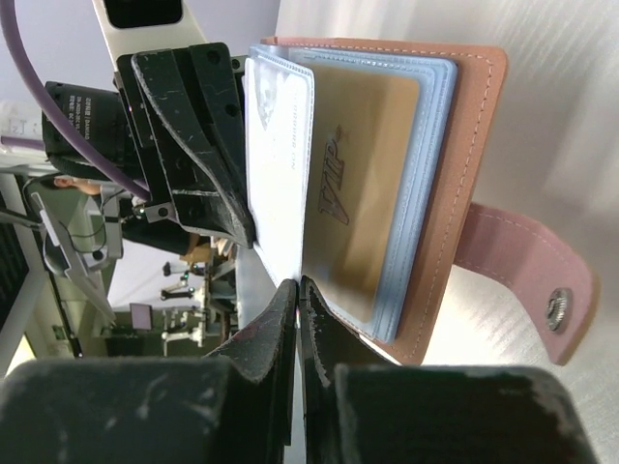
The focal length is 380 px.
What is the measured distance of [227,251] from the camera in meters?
1.012

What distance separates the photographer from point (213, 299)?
10.965ft

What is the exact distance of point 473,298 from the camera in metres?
0.147

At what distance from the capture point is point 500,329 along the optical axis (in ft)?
0.438

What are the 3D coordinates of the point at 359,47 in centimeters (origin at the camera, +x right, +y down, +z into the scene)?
(1.7, -6.4, 12.8)

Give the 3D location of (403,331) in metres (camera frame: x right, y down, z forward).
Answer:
(0.033, 0.034, 0.132)

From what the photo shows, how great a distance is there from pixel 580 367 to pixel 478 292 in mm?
41

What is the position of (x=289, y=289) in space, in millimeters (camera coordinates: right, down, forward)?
(-7, 18, 127)

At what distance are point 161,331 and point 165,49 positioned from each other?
150.60 inches

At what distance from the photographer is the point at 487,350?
140mm

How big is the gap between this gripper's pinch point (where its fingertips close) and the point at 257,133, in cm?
6.4

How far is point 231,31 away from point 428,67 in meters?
0.673

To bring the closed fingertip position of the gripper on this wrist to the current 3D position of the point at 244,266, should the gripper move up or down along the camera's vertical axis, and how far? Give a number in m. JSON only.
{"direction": "down", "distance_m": 0.050}

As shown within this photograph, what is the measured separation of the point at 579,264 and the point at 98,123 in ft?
0.958

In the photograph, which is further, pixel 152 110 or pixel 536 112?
pixel 152 110

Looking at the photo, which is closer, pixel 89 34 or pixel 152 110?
pixel 152 110

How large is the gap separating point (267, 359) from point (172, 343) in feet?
12.177

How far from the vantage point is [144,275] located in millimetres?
3551

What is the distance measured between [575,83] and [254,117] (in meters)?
0.112

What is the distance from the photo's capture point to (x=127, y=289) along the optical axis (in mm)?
3569

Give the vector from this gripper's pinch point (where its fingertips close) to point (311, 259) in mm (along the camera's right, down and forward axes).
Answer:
(5, -10, 10)

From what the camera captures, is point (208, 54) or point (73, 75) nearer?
point (208, 54)

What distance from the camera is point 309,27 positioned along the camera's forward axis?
0.421 metres

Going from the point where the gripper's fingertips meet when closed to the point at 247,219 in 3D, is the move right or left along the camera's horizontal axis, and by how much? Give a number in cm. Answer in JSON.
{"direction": "left", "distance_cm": 2.5}

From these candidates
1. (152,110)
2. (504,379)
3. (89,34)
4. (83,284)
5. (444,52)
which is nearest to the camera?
(504,379)

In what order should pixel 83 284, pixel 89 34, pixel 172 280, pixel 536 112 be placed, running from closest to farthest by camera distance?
pixel 536 112 → pixel 89 34 → pixel 83 284 → pixel 172 280

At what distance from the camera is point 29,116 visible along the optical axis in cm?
33.2
